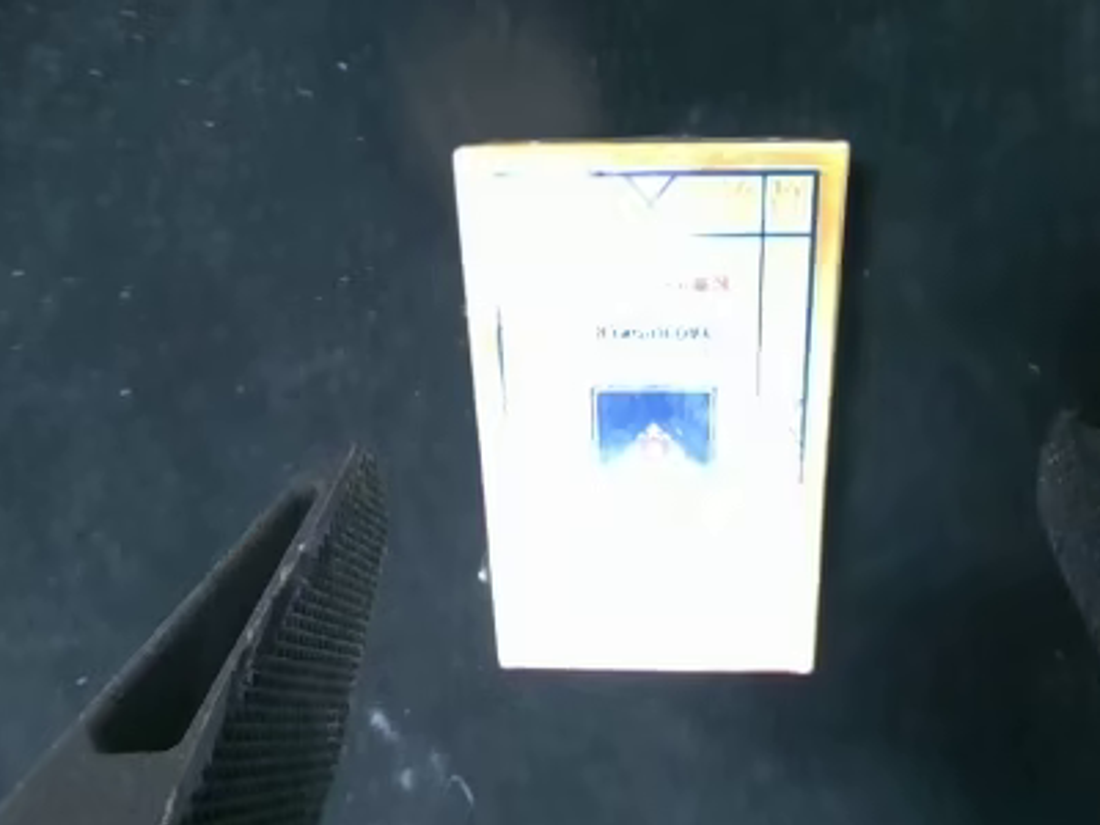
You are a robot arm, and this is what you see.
The true width of the card box is 6.0 centimetres.
At full length, the card box measures close to 9.5 centimetres.
The camera is separated from the card box by 15.1 centimetres.
